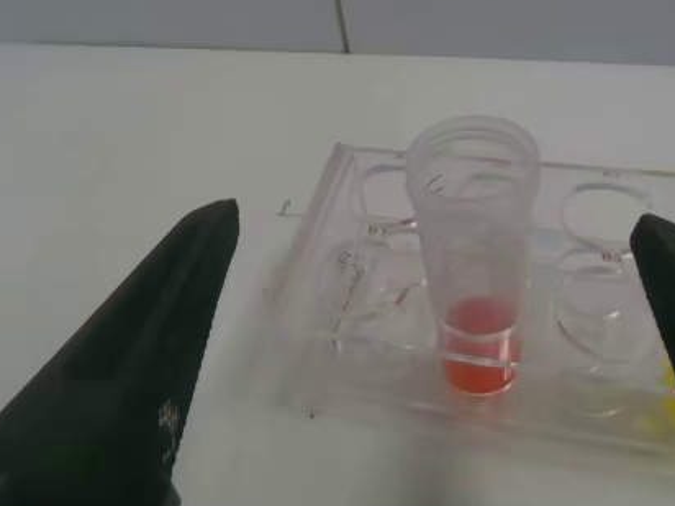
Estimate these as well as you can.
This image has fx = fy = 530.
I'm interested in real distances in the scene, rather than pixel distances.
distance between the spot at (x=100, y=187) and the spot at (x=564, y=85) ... 29.2 cm.
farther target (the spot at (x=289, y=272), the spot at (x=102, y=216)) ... The spot at (x=102, y=216).
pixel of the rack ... (x=359, y=302)
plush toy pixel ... Plush toy not visible.
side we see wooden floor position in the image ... Not in view.
